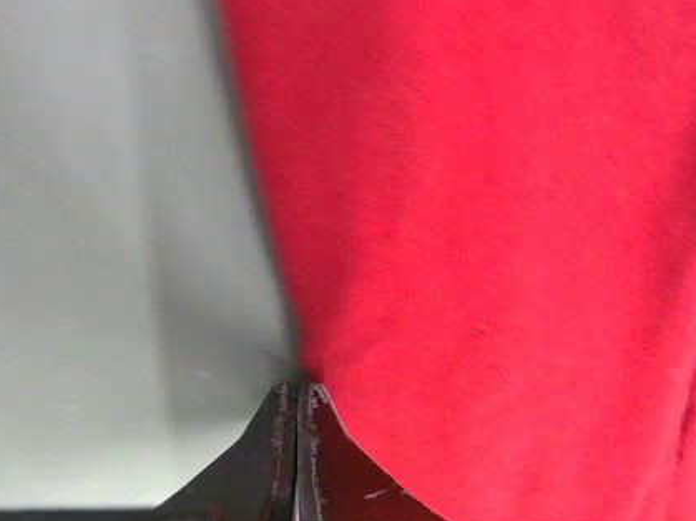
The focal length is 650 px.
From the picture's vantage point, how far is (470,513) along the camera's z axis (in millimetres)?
183

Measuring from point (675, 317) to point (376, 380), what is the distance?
90mm

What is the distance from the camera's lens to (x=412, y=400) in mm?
155

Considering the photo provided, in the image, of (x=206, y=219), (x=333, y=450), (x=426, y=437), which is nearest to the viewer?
(x=333, y=450)

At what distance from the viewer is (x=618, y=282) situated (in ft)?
0.56

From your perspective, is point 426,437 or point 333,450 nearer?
point 333,450

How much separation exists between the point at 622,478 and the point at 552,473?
0.03 m

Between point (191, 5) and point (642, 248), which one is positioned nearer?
point (191, 5)

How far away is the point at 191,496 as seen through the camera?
8.0 centimetres

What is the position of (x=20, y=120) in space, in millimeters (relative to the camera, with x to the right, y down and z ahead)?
(-51, -22, 100)

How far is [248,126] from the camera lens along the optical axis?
0.377ft

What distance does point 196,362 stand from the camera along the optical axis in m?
0.13

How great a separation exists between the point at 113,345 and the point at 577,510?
0.15 m

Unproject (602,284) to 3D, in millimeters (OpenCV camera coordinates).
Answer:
(64, 6, 169)

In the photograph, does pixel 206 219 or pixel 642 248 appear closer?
pixel 206 219

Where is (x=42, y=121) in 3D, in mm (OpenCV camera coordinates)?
(-49, -22, 101)

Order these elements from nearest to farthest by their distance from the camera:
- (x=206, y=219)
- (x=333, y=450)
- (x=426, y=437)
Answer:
(x=333, y=450) → (x=206, y=219) → (x=426, y=437)

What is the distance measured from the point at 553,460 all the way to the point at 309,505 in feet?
0.43

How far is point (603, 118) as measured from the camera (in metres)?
0.15

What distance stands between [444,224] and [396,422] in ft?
0.17

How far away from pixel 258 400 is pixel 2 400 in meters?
0.05

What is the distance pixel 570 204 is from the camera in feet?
0.50

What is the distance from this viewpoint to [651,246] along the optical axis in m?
0.17
